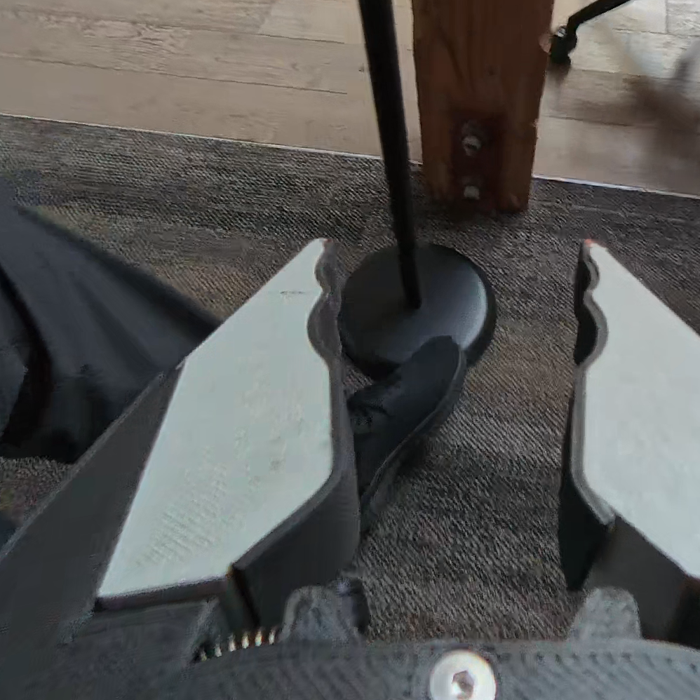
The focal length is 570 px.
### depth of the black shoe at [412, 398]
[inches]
29.2

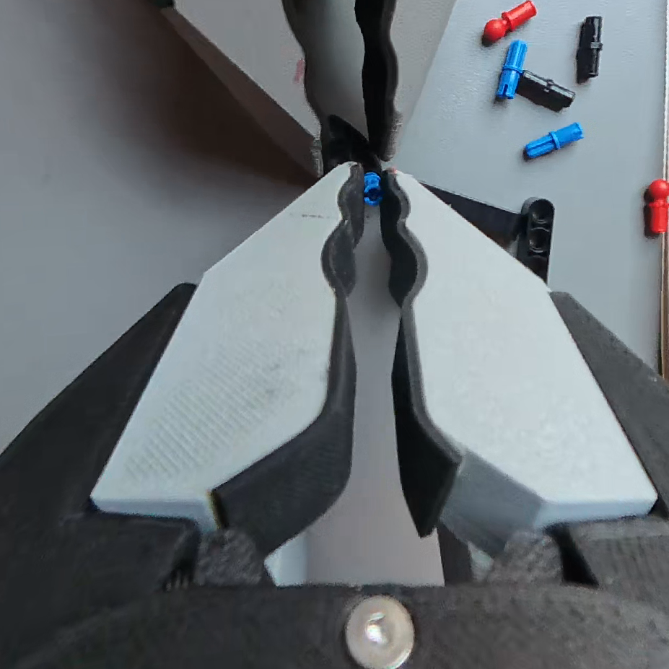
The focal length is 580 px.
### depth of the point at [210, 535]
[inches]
2.7

